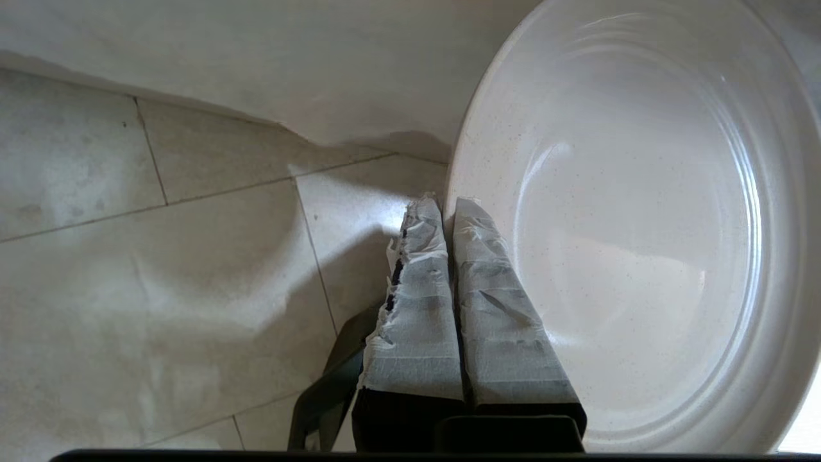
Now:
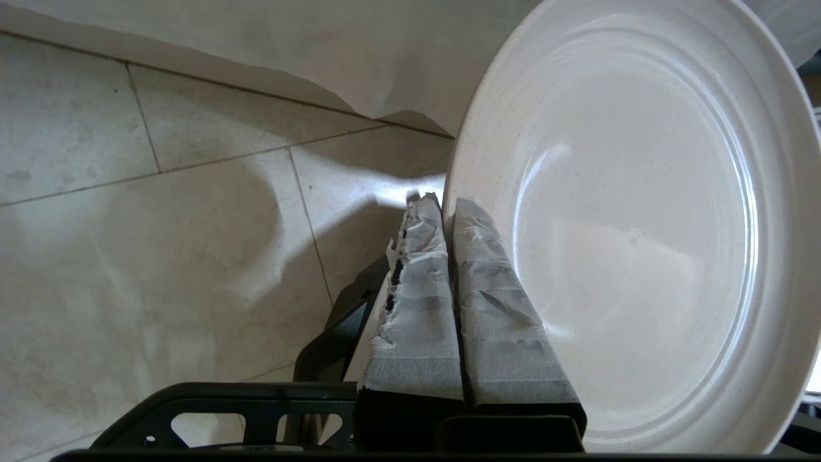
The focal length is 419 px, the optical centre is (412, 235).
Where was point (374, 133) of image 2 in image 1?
[380, 162]
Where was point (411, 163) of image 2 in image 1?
[416, 191]
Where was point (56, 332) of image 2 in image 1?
[64, 362]
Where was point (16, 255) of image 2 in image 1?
[27, 287]
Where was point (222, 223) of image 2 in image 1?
[227, 254]
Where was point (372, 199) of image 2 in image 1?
[377, 228]
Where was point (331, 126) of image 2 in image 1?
[337, 155]
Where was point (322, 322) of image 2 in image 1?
[327, 352]
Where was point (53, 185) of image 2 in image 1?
[63, 218]
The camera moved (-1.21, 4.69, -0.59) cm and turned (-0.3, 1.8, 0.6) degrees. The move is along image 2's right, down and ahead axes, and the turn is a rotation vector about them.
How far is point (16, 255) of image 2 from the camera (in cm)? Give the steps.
Same point in image 1: (27, 287)
Lens distortion: small
Corrected for the turn = (27, 287) rotated by (0.3, -1.8, -0.6) degrees = (3, 291)
Parallax in y = 291 - 255 = 36 px
Pixels from centre = 291 - 235 = 56 px
Depth = (focal length · move down - pixels from centre · move ahead) / parallax = (419 · 4.69 - 56 · (-0.59)) / 36 = (1965.11 - (-33.04)) / 36 = 1998.15 / 36 = 55.5 cm
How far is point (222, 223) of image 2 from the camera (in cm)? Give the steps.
Same point in image 1: (227, 254)
Lens distortion: small
Corrected for the turn = (227, 254) rotated by (0.3, -1.8, -0.6) degrees = (211, 254)
Parallax in y = 254 - 223 = 31 px
Pixels from centre = 254 - 235 = 19 px
Depth = (focal length · move down - pixels from centre · move ahead) / parallax = (419 · 4.69 - 19 · (-0.59)) / 31 = (1965.11 - (-11.21)) / 31 = 1976.32 / 31 = 63.8 cm
